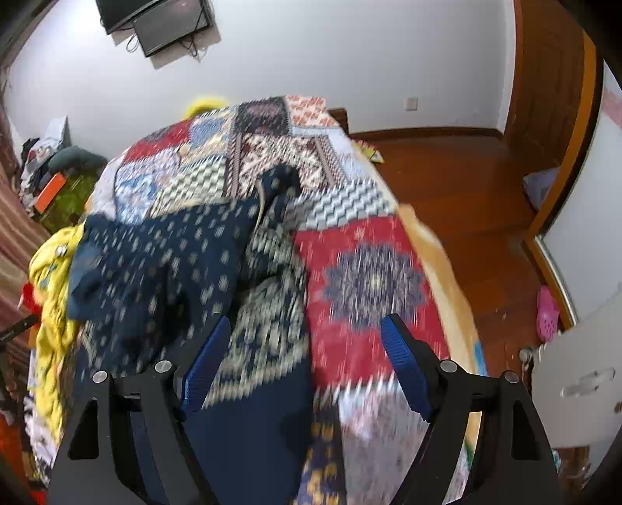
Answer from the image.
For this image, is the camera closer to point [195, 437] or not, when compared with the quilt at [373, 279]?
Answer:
yep
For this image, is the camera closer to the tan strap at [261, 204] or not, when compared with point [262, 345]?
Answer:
nope
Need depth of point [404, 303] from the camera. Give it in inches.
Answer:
9.1 in
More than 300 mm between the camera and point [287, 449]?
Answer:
nope
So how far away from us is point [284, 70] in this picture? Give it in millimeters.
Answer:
1001 mm
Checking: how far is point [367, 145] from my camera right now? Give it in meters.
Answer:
1.363 m
